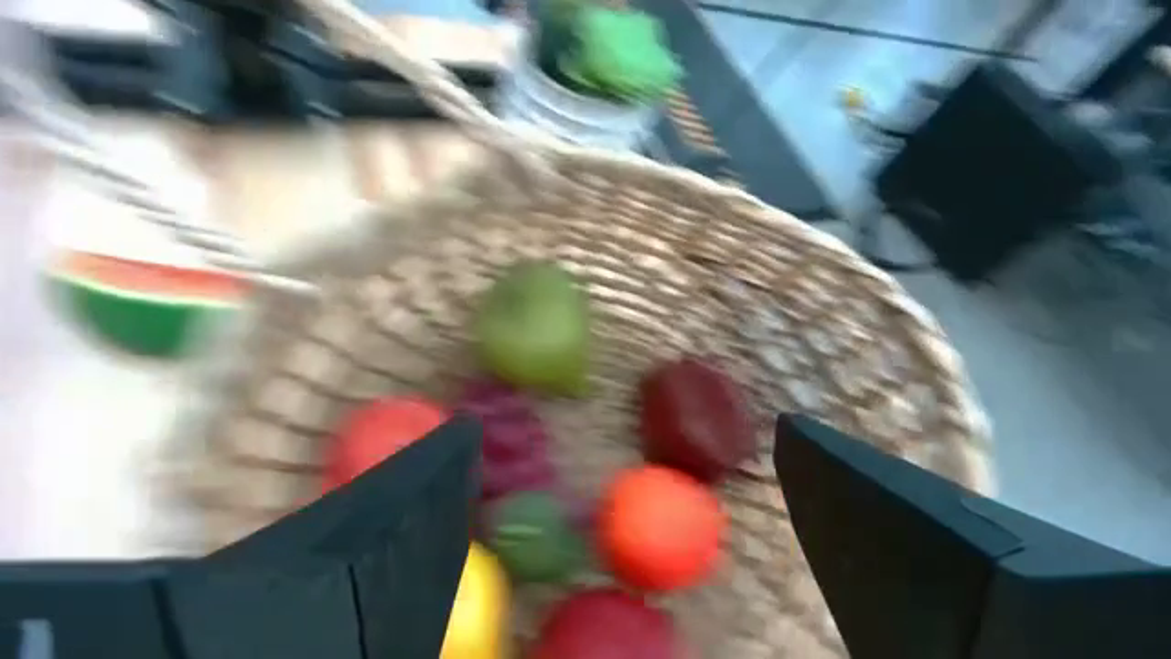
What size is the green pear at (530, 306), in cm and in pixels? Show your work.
Actual size ≈ 7.4 cm
Opposite edges: (530, 260), (530, 387)
Apparent size = 387 - 260 = 127 px
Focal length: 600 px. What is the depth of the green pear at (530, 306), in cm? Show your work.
Distance = focal length × actual size / apparent size = 600 × 7.4 / 127 = 35.0 cm
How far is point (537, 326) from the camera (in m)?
0.343
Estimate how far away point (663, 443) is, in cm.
34.4
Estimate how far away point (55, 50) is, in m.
0.476
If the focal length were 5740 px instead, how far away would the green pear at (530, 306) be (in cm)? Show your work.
Distance = focal length × actual size / apparent size = 5740 × 7.4 / 127 = 334.5 cm
